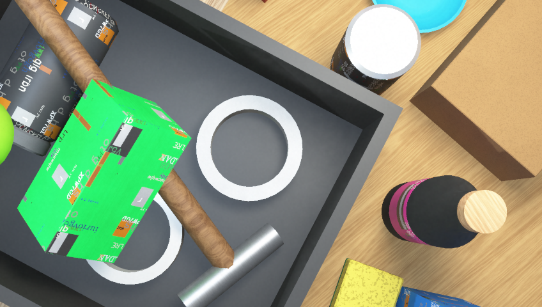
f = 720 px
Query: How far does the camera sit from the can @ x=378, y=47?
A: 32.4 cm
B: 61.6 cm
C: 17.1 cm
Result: B
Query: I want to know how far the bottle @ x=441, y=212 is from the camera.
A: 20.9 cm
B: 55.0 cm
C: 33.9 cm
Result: B
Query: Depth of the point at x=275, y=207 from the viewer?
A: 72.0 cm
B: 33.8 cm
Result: A
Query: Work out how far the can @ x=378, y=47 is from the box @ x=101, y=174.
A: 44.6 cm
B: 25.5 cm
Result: B
